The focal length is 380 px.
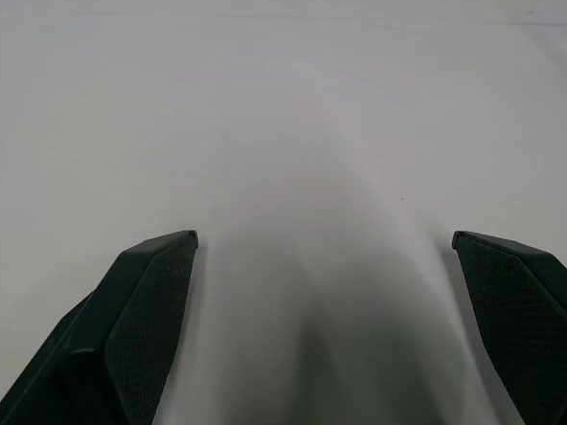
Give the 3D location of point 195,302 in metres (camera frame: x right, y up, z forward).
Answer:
(-0.022, -0.023, 0.097)

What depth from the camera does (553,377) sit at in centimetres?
5.9

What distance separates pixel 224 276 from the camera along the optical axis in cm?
10.2

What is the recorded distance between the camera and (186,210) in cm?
11.6

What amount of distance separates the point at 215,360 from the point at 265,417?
1.7 cm

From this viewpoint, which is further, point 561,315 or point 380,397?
point 380,397

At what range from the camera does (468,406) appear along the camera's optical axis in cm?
8.1

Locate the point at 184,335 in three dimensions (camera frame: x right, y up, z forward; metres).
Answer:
(-0.025, -0.031, 0.094)

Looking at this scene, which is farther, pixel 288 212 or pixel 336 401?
pixel 288 212

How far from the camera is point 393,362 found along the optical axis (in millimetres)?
87

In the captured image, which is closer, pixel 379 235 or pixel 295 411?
pixel 295 411

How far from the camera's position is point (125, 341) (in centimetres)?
6.1

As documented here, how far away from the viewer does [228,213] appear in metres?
0.116

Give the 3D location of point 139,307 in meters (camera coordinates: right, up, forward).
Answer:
(-0.025, -0.017, 0.066)

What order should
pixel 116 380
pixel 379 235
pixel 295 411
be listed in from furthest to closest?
pixel 379 235 > pixel 295 411 > pixel 116 380

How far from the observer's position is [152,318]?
7.1 cm

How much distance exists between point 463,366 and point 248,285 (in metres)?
0.055

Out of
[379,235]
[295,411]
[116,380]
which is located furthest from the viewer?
[379,235]

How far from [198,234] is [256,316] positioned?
0.101 feet

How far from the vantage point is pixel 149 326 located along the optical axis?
0.069 meters

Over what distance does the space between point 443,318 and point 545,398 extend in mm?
34

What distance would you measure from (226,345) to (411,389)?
0.043 m
